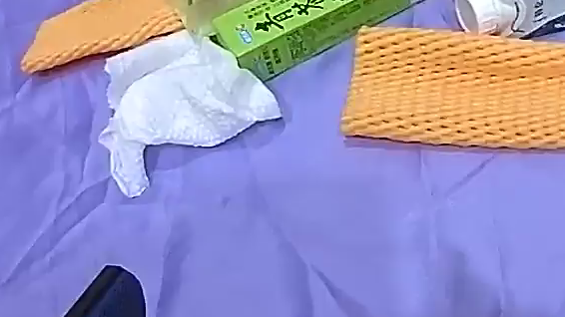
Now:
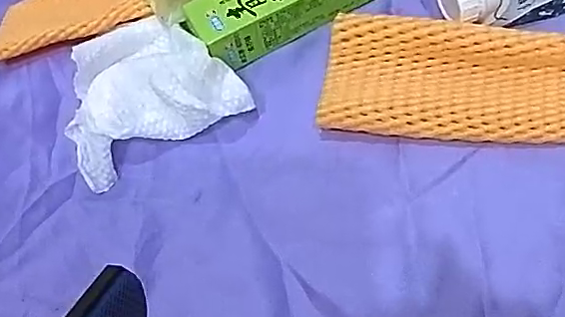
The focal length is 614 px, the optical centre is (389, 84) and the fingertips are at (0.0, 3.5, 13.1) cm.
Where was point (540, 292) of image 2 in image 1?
[554, 294]
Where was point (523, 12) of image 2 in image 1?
[539, 24]
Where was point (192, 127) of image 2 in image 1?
[221, 133]
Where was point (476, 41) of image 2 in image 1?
[494, 52]
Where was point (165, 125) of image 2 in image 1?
[195, 131]
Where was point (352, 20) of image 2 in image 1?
[376, 33]
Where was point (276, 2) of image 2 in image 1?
[302, 16]
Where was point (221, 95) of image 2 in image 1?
[249, 103]
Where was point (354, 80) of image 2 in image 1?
[378, 90]
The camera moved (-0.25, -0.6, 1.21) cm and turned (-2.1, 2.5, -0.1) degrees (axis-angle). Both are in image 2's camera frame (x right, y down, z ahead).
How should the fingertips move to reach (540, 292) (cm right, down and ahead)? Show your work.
Same point in image 1: (554, 294)
Lens distortion: significant, but it mostly cancels in the depth
Without the rotation = (554, 294) rotated by (2.1, -2.5, 0.1) degrees = (524, 267)
Disparity in y = 267 − 292 = -25 px
Pixels from centre = 267 − 84 = 183 px
Depth = (focal length × move down − pixels from centre × move ahead) / disparity = (614 × (-0.6) − 183 × 1.21) / (-25) = (-368.4 − 221.43) / (-25) = -589.83 / (-25) = 23.6 cm
Right of the camera ≈ 6.2 cm
Down from the camera ≈ 8.5 cm
Offset = (right, down, depth) − fingertips = (6.2, 8.5, 23.6) − (0.0, 3.5, 13.1) = (6.2, 5.0, 10.5) cm
Is that point where the fingertips would close? no
